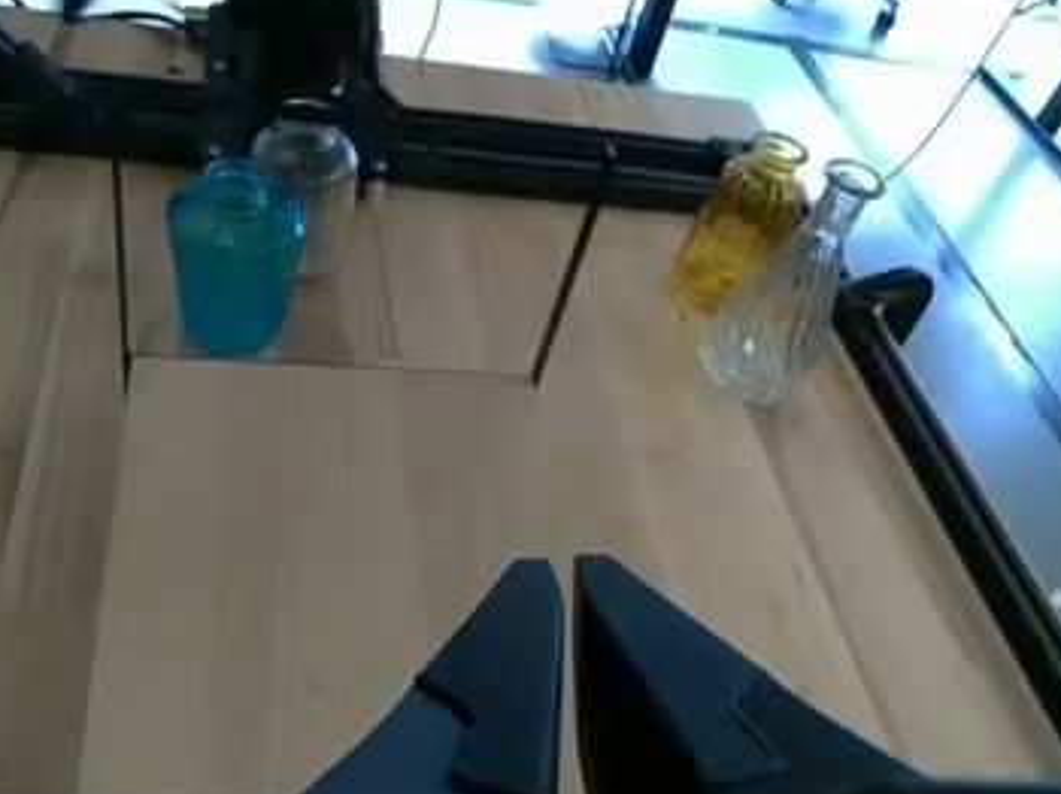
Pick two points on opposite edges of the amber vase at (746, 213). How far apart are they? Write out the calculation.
Actual size ≈ 12.2 cm
Endpoints: (672, 296), (804, 150)
Size in pixels = √((804 - 672)² + (296 - 150)²) = 197 px
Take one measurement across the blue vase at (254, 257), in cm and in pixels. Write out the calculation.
Actual size ≈ 6.2 cm
Endpoints: (174, 257), (298, 257)
Size in pixels = 298 - 174 = 124 px
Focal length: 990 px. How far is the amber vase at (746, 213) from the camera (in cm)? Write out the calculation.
Distance from the camera = focal length × actual size / size in pixels = 990 × 12.2 / 197 = 61.3 cm
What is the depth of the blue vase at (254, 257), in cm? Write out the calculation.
Distance from the camera = focal length × actual size / size in pixels = 990 × 6.2 / 124 = 49.5 cm
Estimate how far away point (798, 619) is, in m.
0.500
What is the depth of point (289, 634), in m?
0.383
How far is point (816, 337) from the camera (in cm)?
60.1
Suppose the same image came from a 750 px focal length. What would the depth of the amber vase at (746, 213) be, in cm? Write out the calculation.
Distance from the camera = focal length × actual size / size in pixels = 750 × 12.2 / 197 = 46.4 cm
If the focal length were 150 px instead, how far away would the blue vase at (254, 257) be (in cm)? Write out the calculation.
Distance from the camera = focal length × actual size / size in pixels = 150 × 6.2 / 124 = 7.5 cm
